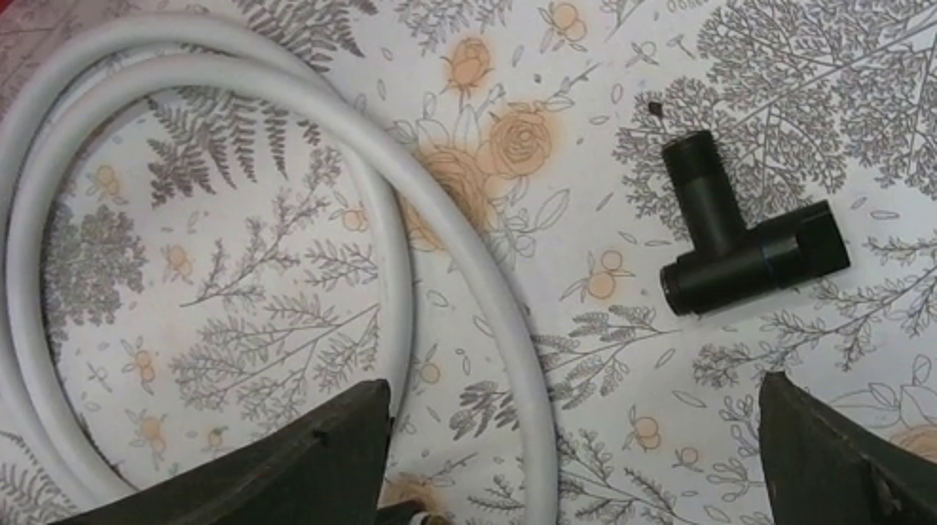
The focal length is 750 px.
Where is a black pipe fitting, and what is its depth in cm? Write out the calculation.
Location: (738, 262)
Edge pixels: (712, 135), (762, 294)
Apparent span = √((762 − 712)² + (294 − 135)²) = 167 px
Actual span ≈ 6.0 cm
Depth = focal length × actual span ÷ apparent span = 750 × 6.0 ÷ 167 = 26.9 cm
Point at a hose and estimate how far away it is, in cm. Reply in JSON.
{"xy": [31, 158], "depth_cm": 38.8}
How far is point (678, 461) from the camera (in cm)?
29.8
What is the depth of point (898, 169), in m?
0.259
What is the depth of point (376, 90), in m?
0.321
